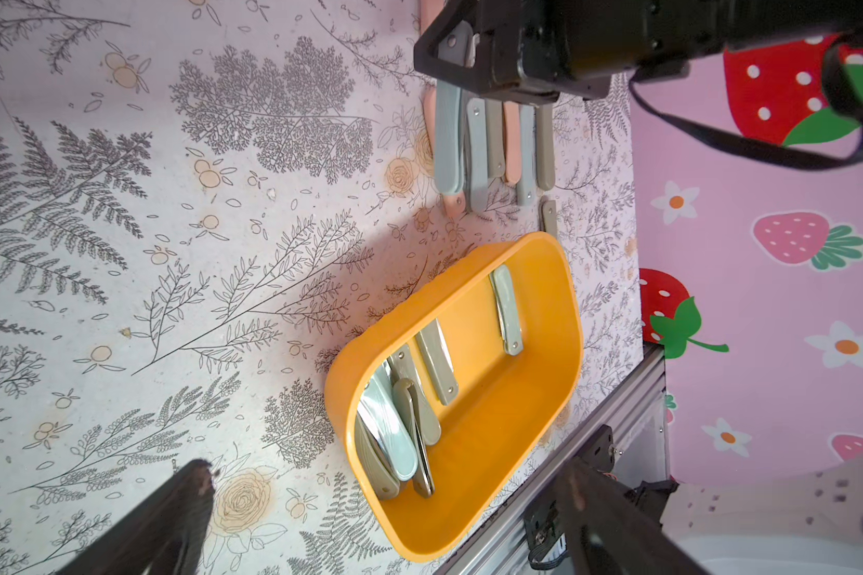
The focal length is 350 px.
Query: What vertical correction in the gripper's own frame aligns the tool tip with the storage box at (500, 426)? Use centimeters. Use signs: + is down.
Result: 17.8
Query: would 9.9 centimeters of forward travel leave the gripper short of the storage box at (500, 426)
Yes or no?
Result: yes
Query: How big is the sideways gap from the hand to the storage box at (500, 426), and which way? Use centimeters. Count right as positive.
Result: 10.1
